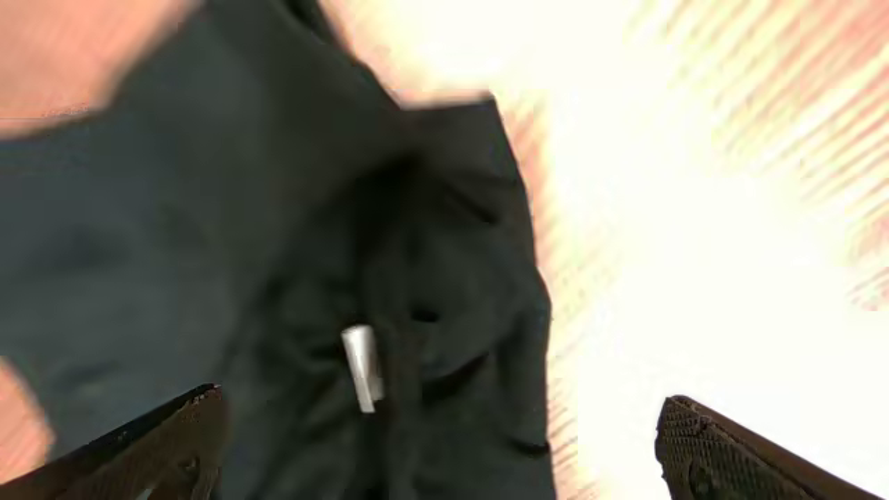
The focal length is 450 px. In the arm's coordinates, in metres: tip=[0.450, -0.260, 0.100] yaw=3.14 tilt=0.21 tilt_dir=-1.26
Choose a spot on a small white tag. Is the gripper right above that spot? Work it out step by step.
Small white tag: at (359, 342)
Going straight down, the gripper lands at: (459, 267)
Offset right in the picture ~ -0.046 m
Offset up in the picture ~ -0.037 m
Picture right, in the arm's axes = (cos(yaw), sin(yaw)) = (cos(3.14), sin(3.14)) = (-1.000, 0.002)
Picture up, in the arm's axes = (-sin(yaw), cos(yaw)) = (-0.002, -1.000)
Move = offset right * picture right + offset up * picture up = -0.046 * (-1.000, 0.002) + (-0.037) * (-0.002, -1.000) = (0.046, 0.037) m
Target = tip + move = (0.450, -0.260) + (0.046, 0.037) = (0.496, -0.223) m
Distance to move = sqrt(0.046**2 + 0.037**2) = 0.059 m
Lined up (within 0.02 m)? 0.059 >= 0.02, so no
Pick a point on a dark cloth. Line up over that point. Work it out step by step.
Dark cloth: at (257, 210)
Going straight down, the gripper lands at: (459, 267)
Offset right in the picture ~ -0.088 m
Offset up in the picture ~ 0.024 m
Picture right, in the arm's axes = (cos(yaw), sin(yaw)) = (cos(3.14), sin(3.14)) = (-1.000, 0.002)
Picture up, in the arm's axes = (-sin(yaw), cos(yaw)) = (-0.002, -1.000)
Move = offset right * picture right + offset up * picture up = -0.088 * (-1.000, 0.002) + 0.024 * (-0.002, -1.000) = (0.088, -0.024) m
Target = tip + move = (0.450, -0.260) + (0.088, -0.024) = (0.538, -0.284) m
Distance to move = sqrt(0.088**2 + (-0.024)**2) = 0.091 m
Lined up already (within 0.02 m)? 0.091 >= 0.02, so no
